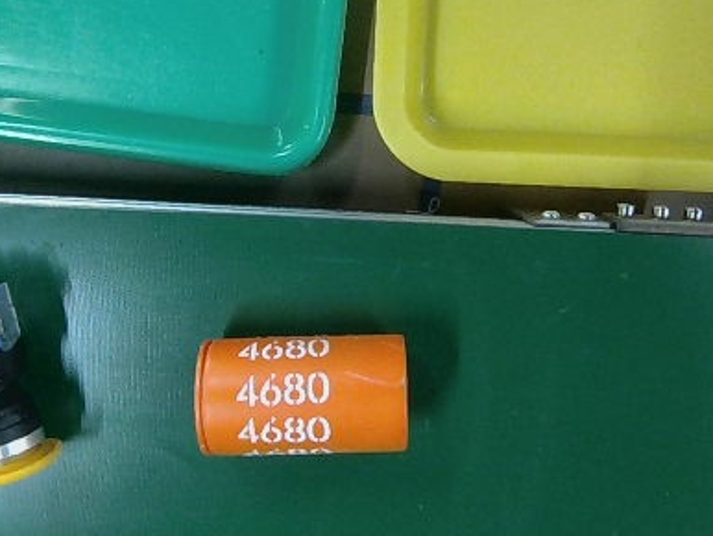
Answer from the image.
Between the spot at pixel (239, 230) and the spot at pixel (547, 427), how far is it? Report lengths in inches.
Around 6.1 inches, point to point.

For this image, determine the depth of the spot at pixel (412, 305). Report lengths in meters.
Maybe 0.354 meters.

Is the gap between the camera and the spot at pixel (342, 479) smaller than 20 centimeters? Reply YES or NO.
NO

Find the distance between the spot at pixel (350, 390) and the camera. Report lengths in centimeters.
About 31.9 centimeters from the camera.

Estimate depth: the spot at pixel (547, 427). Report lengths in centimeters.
36.2 centimeters, roughly.

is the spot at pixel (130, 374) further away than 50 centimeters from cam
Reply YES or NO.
NO

